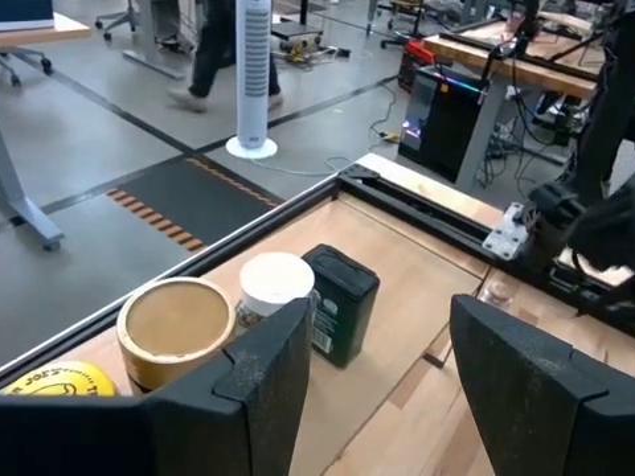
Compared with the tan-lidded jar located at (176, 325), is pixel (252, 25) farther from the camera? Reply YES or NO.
YES
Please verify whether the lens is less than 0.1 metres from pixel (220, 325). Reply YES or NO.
NO
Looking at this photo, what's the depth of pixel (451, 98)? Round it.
2.40 metres
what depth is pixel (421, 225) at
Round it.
0.76 metres
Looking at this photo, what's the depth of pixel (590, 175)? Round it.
0.56 metres
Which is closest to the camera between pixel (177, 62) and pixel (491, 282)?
pixel (491, 282)
